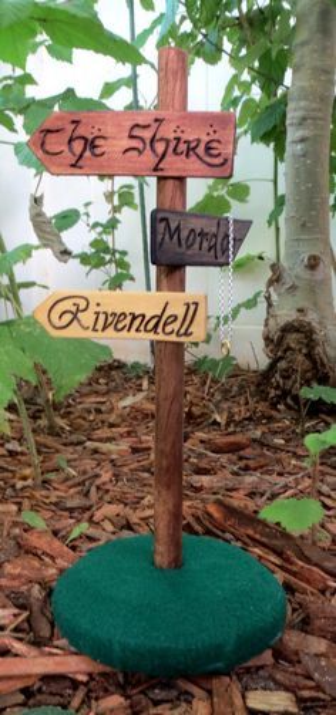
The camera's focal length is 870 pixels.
**Question:** What's the minimum gripper opening that fits around the wooden signpost near <165, 307>? [mm]
**Answer:** About 137 millimeters.

**Question:** What's the depth to the round green base near <170, 609>? [mm]
**Answer:** About 558 millimeters.

**Question:** What is the Euclidean distance between the wood grain post near <171, 350> and the wooden signpost near <165, 307>? [mm]
**Answer:** About 39 millimeters.

**Question:** How long does the round green base near <170, 609> measure from end to end? [mm]
**Answer:** About 148 millimeters.

**Question:** Which thing is bigger actually, the hanging chain or the wood grain post near <171, 350>?
**Answer:** The wood grain post.

**Question:** Distance of the wooden signpost near <165, 307> from the lens? [mm]
**Answer:** About 547 millimeters.

**Question:** Estimate the actual length of the wooden signpost near <165, 307>. [mm]
**Answer:** About 325 millimeters.

